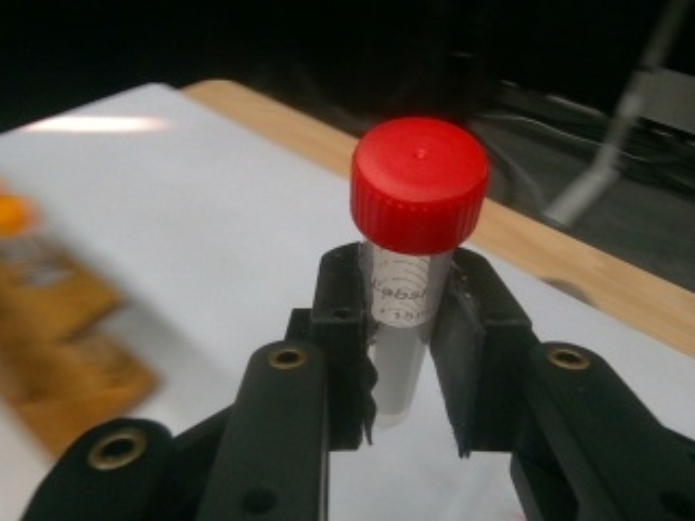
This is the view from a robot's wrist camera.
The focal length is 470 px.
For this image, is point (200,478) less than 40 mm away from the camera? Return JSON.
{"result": false}

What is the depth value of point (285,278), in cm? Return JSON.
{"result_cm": 36.8}

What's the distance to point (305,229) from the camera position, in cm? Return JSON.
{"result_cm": 41.2}

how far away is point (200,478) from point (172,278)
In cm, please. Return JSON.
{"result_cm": 32.3}

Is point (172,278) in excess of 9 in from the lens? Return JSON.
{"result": true}

